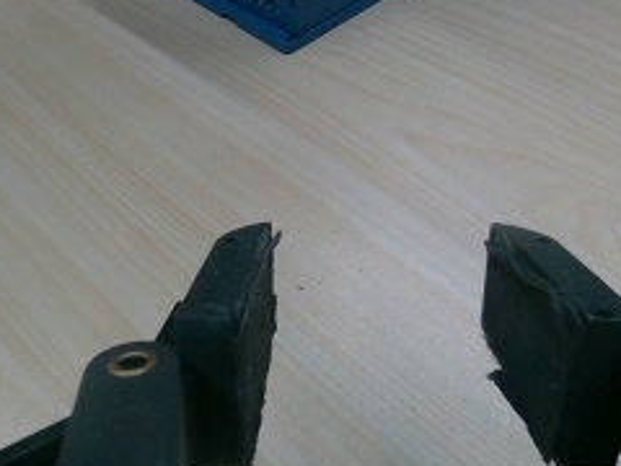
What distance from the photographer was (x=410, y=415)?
16.6cm

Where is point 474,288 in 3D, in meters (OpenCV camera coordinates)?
(0.057, 0.019, 0.192)

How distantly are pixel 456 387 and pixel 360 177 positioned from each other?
0.092 m

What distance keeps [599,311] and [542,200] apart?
15.7 centimetres

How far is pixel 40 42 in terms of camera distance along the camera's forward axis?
0.287 metres

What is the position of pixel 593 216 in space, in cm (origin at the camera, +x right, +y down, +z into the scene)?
(10.8, -0.6, 21.0)

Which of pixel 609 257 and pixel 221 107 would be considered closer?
pixel 609 257

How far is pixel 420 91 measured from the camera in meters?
0.258

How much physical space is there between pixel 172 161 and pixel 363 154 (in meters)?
0.079

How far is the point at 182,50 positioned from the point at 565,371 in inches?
10.06

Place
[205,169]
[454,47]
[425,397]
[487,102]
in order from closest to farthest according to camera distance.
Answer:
1. [425,397]
2. [205,169]
3. [487,102]
4. [454,47]

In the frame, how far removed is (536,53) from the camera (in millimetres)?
275

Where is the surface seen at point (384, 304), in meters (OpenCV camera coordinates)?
(0.025, 0.024, 0.189)

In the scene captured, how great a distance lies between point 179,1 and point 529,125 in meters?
0.197

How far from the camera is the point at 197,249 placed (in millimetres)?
205

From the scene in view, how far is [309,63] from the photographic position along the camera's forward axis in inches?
10.74

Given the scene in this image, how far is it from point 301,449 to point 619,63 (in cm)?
23.8

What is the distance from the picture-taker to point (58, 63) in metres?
0.276

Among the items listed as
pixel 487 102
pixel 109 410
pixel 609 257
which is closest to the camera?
pixel 109 410

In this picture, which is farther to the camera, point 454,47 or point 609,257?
point 454,47

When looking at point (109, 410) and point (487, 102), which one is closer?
point (109, 410)

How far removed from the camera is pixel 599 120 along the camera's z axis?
0.243m

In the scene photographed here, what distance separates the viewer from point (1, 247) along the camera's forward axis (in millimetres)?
208
